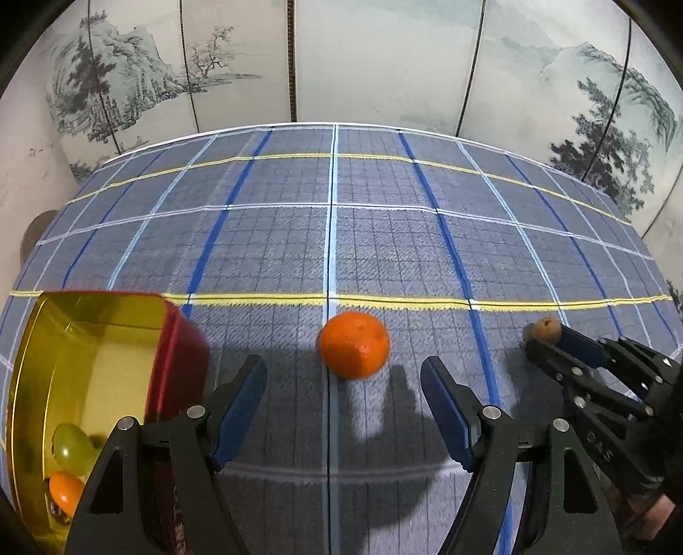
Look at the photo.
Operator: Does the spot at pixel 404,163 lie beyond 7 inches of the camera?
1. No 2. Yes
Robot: 2. Yes
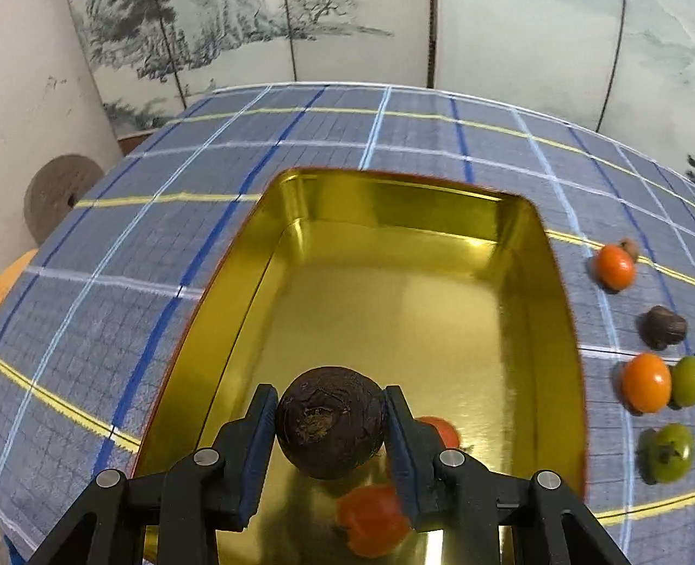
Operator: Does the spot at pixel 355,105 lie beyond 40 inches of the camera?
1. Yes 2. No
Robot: 2. No
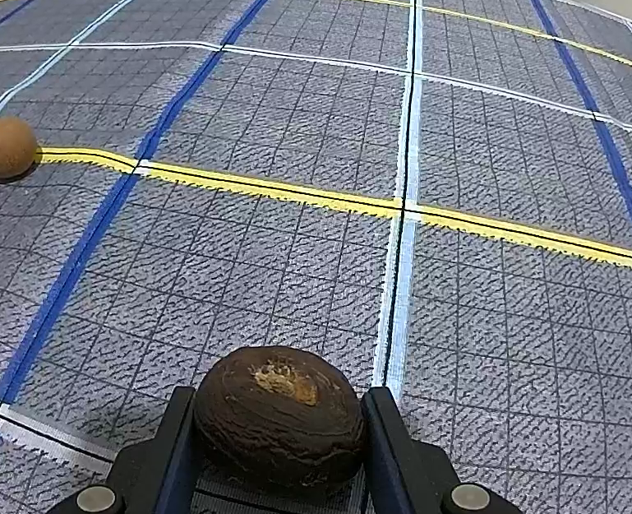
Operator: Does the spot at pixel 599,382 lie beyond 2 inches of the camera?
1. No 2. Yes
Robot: 2. Yes
